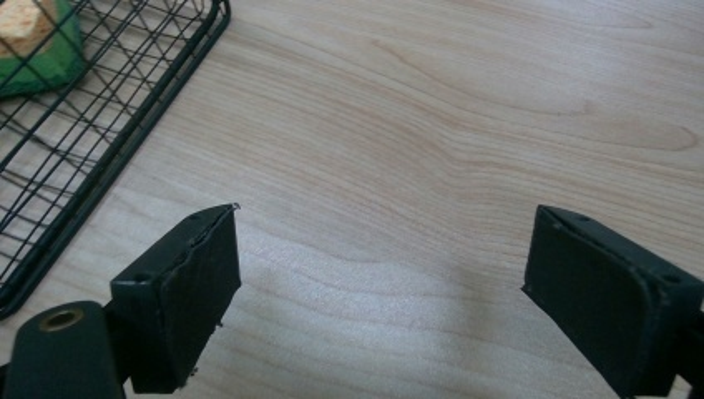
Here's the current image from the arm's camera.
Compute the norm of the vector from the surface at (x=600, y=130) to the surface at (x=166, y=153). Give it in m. 0.171
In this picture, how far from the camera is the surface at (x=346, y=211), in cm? 12.7
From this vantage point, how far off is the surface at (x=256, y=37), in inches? 6.3
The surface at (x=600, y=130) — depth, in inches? 5.7
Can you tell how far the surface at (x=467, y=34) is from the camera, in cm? 16.6
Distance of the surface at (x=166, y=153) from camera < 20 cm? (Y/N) Y.
